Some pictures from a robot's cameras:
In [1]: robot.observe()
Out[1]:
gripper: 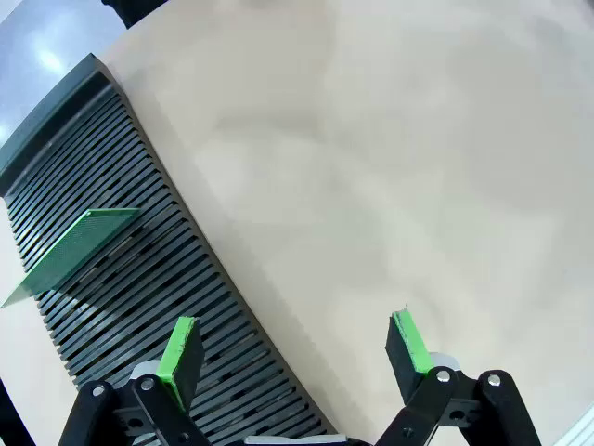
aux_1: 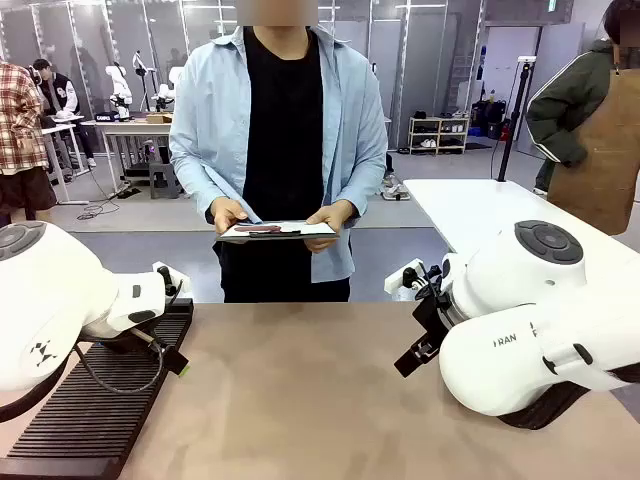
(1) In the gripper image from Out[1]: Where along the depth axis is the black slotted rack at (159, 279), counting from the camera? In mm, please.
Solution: 235 millimetres
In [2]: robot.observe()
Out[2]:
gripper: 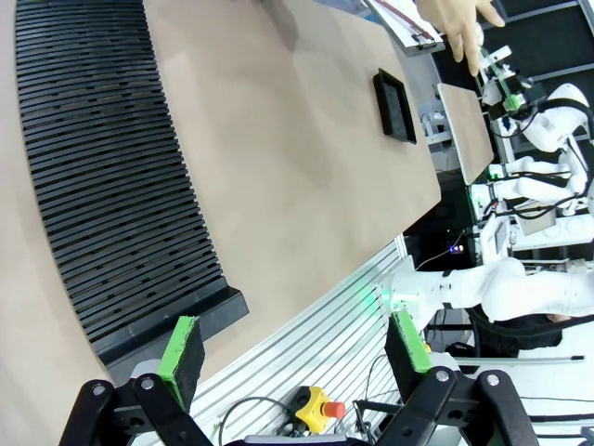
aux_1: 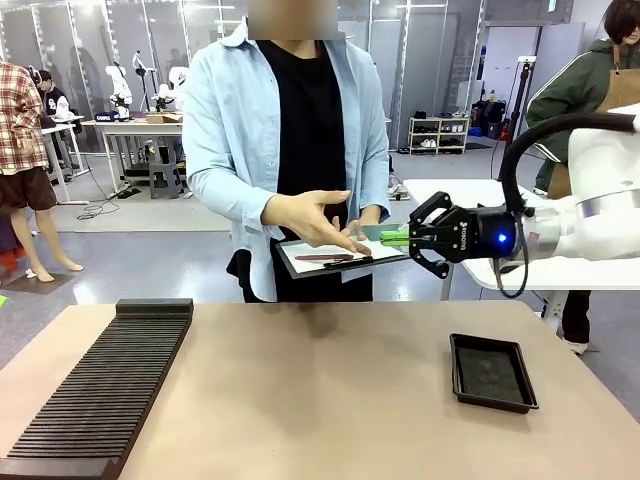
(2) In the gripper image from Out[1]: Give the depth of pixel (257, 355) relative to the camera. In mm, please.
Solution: 220 millimetres
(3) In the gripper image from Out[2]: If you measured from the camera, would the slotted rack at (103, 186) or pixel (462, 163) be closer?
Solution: the slotted rack at (103, 186)
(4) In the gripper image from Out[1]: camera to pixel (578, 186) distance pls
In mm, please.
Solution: 229 millimetres
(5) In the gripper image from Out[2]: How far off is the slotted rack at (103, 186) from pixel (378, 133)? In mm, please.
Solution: 636 millimetres
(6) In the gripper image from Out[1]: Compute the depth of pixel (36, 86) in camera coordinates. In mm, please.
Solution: 1342 millimetres
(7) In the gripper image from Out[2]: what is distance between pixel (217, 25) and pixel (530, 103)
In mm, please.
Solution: 584 millimetres
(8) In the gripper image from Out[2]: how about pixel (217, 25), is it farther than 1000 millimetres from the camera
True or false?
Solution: false
